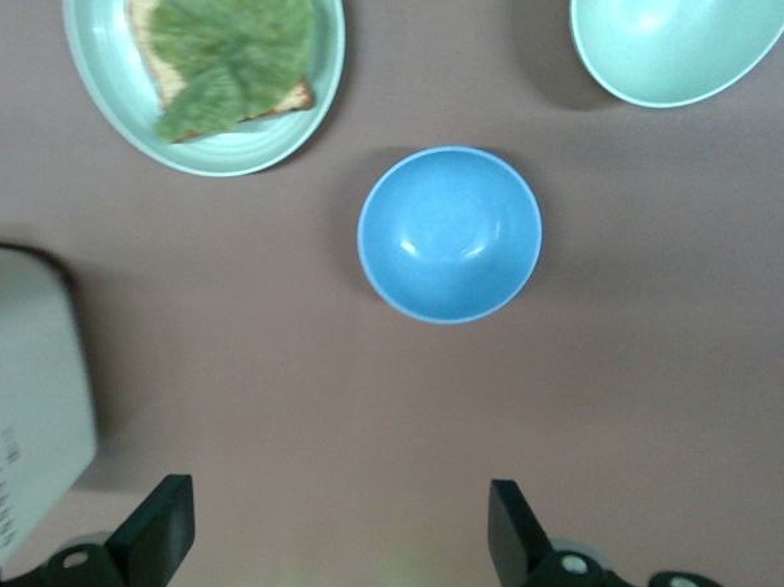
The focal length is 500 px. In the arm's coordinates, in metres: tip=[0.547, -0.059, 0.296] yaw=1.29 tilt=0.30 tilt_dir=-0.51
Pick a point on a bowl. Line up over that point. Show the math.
Bowl: pixel (451, 223)
Where the gripper would land: (381, 276)
Gap right in the picture ≈ 0.056 m
Gap up in the picture ≈ 0.036 m
Picture right, in the arm's axes = (cos(yaw), sin(yaw)) = (cos(1.29), sin(1.29)) = (0.277, 0.961)
Picture up, in the arm's axes = (-sin(yaw), cos(yaw)) = (-0.961, 0.277)
Move = gap right * picture right + gap up * picture up = 0.056 * (0.277, 0.961) + 0.036 * (-0.961, 0.277) = (-0.019, 0.064) m
New position = tip + move = (0.547, -0.059) + (-0.019, 0.064) = (0.528, 0.005) m
Length of the move = sqrt((-0.019)^2 + 0.064^2) = 0.067 m
Lined up before the move (within 0.02 m)? 0.067 >= 0.02, so no
